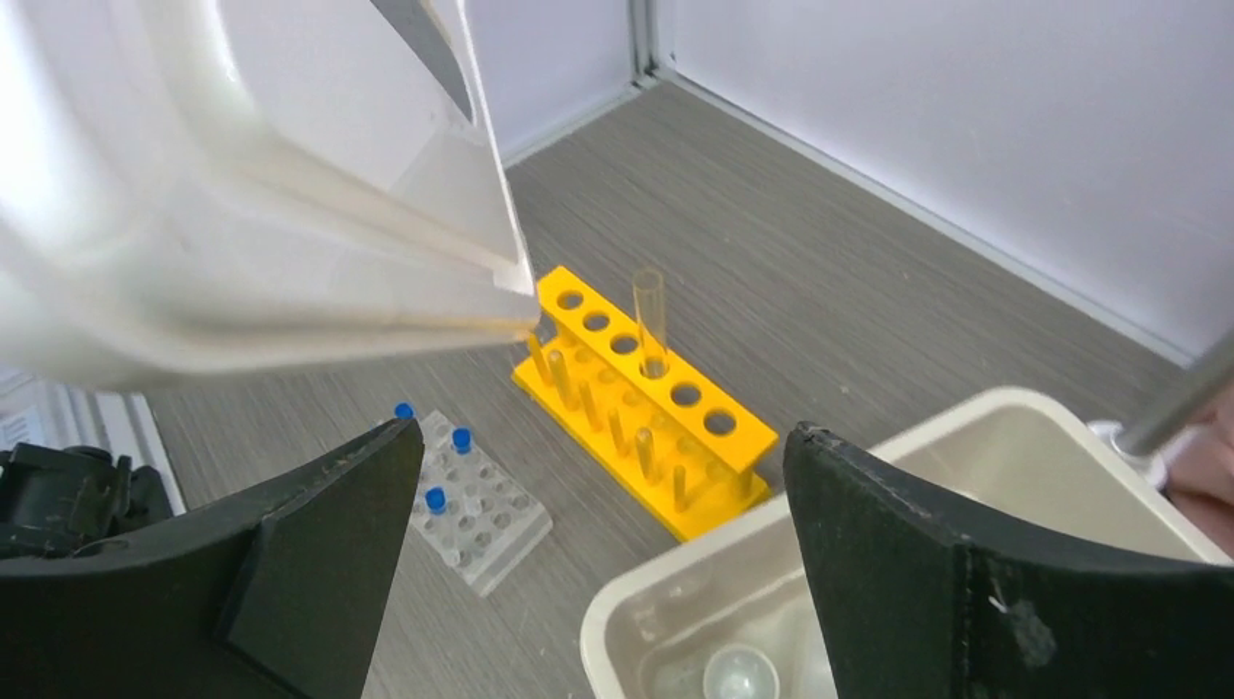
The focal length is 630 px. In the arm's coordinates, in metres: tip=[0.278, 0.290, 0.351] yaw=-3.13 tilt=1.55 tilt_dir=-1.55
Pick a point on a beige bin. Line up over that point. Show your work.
Beige bin: pixel (1009, 450)
Spot straight below the gripper: below the picture
Offset right in the picture ≈ 0.215 m
Offset up in the picture ≈ 0.106 m
Picture right, in the arm's axes = (cos(yaw), sin(yaw)) = (cos(-3.13), sin(-3.13)) = (-1.000, -0.012)
Picture up, in the arm's axes = (-sin(yaw), cos(yaw)) = (0.012, -1.000)
Move = offset right · picture right + offset up · picture up = 0.215 · (-1.000, -0.012) + 0.106 · (0.012, -1.000) = (-0.214, -0.109) m
New position = tip + move = (0.278, 0.290) + (-0.214, -0.109) = (0.064, 0.181) m
Distance to move = √((-0.214)² + (-0.109)²) = 0.240 m
Lined up to begin with (within 0.02 m)? 0.240 ≥ 0.02, so no
